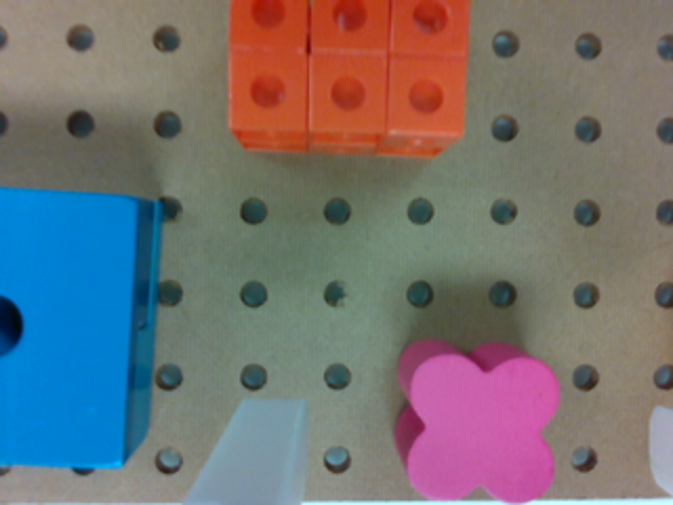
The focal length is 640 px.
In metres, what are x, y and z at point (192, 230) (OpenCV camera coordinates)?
(-0.044, -0.006, 0.194)

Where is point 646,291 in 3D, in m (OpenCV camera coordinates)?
(0.095, 0.012, 0.200)

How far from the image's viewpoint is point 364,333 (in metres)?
0.20

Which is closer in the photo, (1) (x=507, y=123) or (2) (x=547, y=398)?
(2) (x=547, y=398)

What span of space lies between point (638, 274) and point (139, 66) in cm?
16.3

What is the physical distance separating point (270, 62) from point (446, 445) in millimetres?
108

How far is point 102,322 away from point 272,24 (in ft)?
0.28

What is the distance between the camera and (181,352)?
19.5 centimetres

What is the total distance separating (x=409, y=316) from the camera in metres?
0.20

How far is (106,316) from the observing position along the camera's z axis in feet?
0.54

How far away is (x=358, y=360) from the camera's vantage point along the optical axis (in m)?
0.20

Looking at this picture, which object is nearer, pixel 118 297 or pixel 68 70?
pixel 118 297

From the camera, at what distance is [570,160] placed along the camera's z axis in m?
0.20

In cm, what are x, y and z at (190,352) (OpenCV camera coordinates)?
(-4.5, 3.1, 19.5)

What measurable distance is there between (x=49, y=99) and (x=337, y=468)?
141mm

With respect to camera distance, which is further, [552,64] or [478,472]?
[552,64]

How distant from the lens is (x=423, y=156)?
194mm

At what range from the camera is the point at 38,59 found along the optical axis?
19.2cm

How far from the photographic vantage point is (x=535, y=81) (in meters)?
0.20

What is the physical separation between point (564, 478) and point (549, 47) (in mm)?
132

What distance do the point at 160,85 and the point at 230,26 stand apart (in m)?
0.05
